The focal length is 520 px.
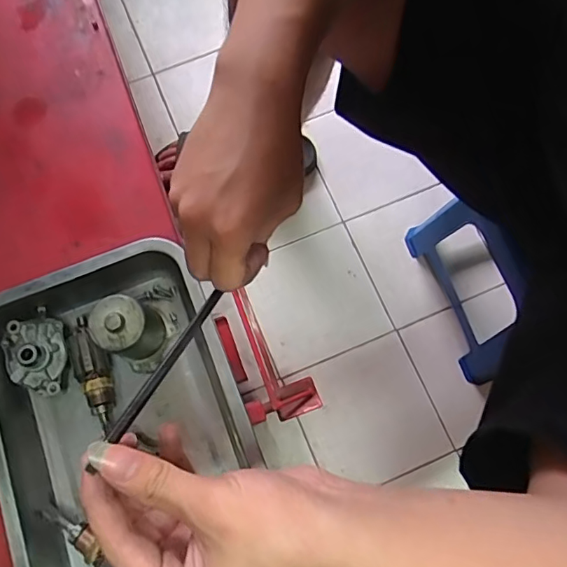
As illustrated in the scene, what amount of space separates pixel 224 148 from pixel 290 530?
21.3 cm

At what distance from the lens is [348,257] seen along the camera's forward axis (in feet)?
2.837

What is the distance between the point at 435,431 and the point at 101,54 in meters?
0.677

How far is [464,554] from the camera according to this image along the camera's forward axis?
0.770ft

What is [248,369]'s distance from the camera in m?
0.826

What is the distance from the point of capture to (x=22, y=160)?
54.8 centimetres

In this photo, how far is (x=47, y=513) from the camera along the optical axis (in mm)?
441

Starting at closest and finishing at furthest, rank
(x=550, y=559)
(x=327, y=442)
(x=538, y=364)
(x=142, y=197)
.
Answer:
(x=550, y=559)
(x=538, y=364)
(x=142, y=197)
(x=327, y=442)

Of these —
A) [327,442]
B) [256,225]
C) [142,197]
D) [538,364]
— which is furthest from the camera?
[327,442]

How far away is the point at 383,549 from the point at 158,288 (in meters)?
0.340

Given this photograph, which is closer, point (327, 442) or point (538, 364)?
point (538, 364)

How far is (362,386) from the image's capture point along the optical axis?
0.813 metres

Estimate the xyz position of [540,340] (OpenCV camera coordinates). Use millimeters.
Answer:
(230, 51, 466)

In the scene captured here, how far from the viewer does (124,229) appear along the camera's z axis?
20.99 inches

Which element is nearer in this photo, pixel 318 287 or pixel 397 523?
pixel 397 523

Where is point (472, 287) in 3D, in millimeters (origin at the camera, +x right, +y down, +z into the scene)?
(303, 6, 840)

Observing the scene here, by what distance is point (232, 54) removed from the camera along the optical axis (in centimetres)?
32.0

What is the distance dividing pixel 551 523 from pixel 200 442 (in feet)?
0.987

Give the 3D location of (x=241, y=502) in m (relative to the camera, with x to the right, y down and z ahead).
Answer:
(-0.019, 0.100, 0.239)

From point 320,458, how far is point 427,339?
0.247 metres

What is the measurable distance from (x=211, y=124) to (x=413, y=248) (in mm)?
589

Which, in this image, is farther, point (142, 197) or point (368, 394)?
point (368, 394)

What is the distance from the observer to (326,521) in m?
0.241
